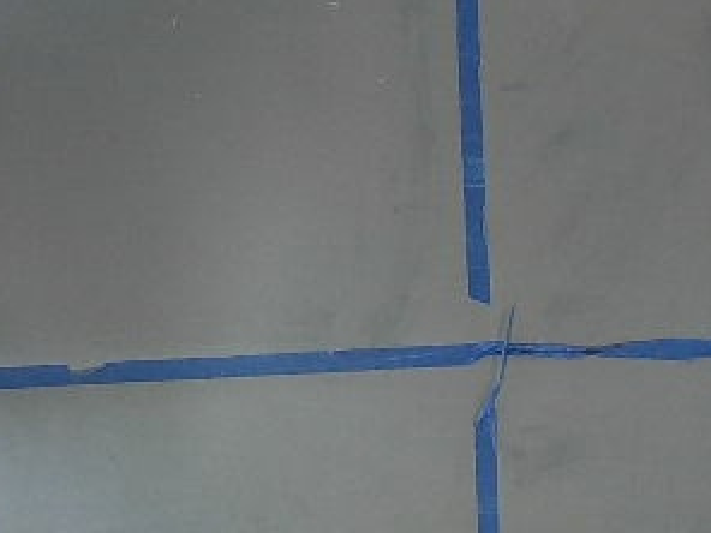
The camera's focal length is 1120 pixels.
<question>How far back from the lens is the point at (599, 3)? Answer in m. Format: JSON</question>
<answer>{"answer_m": 0.498}</answer>
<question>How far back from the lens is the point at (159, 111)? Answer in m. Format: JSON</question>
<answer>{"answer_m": 0.504}</answer>
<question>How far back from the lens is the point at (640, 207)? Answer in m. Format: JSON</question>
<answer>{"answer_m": 0.499}</answer>
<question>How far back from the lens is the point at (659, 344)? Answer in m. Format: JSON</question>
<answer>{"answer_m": 0.500}</answer>
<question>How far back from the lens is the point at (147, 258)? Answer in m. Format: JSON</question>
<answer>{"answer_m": 0.505}</answer>
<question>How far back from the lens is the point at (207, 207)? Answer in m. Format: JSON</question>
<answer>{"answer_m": 0.504}</answer>
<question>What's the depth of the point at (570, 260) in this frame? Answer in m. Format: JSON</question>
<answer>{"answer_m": 0.501}</answer>
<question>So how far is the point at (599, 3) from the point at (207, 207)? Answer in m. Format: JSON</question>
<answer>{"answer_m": 0.194}</answer>
